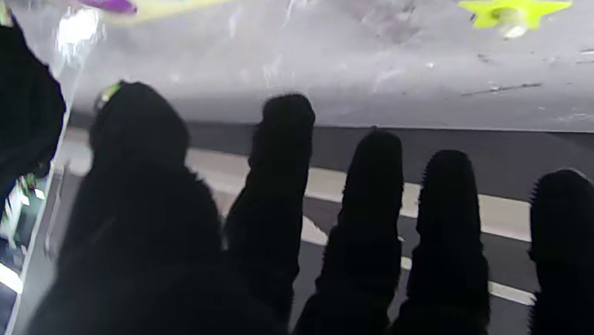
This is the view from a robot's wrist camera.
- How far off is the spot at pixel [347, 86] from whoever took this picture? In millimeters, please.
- Around 316 mm.
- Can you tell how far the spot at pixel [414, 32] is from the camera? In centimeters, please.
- Around 20.7 cm.
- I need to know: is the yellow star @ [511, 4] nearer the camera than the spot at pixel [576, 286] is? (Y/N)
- N.
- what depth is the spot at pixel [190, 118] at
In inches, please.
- Around 22.1 in.
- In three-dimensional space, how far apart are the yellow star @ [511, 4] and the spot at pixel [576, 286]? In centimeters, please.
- Around 11.6 cm.
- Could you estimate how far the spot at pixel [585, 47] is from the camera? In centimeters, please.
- Around 19.6 cm.
